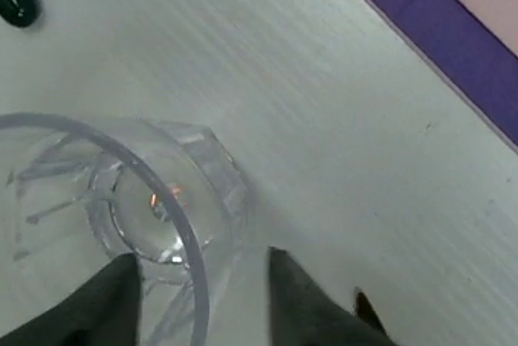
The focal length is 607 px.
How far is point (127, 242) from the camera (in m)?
0.233
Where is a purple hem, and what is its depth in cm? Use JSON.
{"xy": [466, 74], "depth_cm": 19.2}
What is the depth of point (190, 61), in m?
0.214
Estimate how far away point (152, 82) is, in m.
0.219
